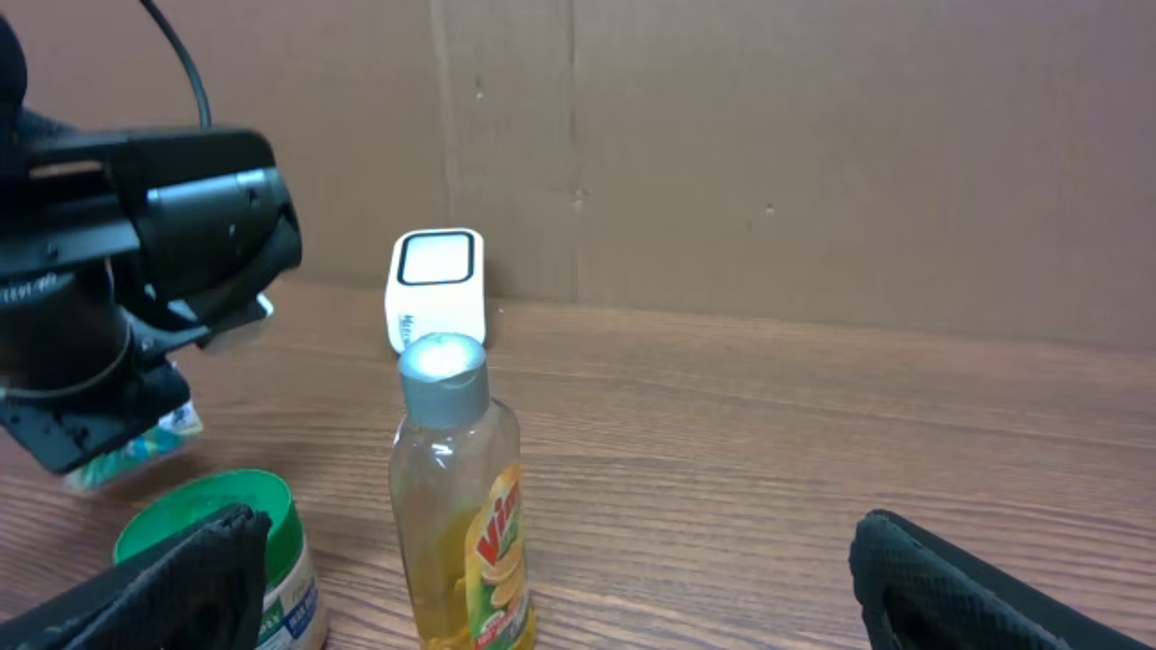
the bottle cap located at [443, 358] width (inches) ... 1.2
